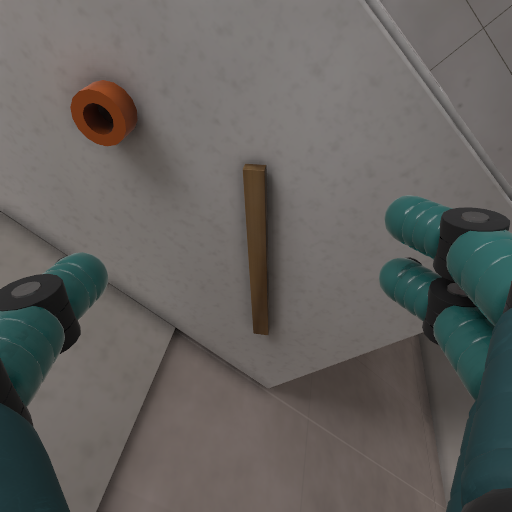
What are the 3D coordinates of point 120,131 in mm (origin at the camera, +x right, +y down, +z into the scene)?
(-171, -157, 467)

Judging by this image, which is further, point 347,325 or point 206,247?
point 347,325

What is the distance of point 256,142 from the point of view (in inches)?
18.91

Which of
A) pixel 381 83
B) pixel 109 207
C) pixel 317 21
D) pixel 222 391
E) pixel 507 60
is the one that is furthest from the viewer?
pixel 507 60

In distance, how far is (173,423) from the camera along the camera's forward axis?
705 millimetres

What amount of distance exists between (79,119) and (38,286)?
43.7cm

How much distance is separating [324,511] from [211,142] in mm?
851

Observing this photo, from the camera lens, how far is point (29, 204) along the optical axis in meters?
0.63

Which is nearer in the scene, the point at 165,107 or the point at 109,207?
the point at 165,107

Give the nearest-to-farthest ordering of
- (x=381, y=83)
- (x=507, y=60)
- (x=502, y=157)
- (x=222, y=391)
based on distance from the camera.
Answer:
(x=381, y=83)
(x=222, y=391)
(x=507, y=60)
(x=502, y=157)

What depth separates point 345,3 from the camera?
36.6 centimetres

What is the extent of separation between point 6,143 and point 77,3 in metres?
0.26

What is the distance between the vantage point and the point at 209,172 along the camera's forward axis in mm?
524

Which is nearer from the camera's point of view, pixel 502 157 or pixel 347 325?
pixel 347 325

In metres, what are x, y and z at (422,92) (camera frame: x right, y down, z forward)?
(0.182, -0.179, 0.405)

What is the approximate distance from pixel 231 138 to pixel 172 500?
60.6 centimetres

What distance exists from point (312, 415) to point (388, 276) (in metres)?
0.95

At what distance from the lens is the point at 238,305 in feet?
2.32

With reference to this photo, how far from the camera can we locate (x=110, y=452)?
23.49 inches

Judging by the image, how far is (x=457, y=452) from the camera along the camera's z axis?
127.9 cm

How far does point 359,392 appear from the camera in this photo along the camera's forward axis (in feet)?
3.84

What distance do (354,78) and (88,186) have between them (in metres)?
0.42

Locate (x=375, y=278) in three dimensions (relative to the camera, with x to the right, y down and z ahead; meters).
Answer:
(0.193, 0.036, 0.597)
